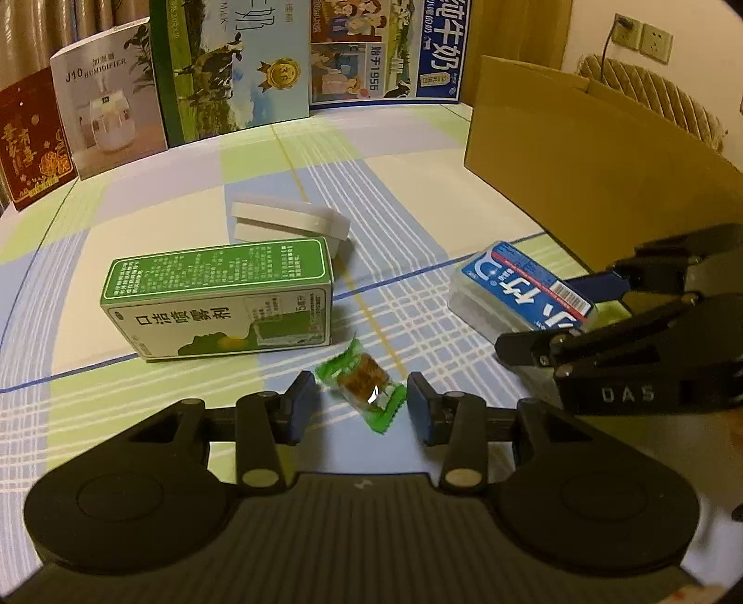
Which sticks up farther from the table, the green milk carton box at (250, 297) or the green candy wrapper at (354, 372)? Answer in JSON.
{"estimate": "green milk carton box"}
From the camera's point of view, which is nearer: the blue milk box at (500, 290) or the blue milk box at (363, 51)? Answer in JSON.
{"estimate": "blue milk box at (500, 290)"}
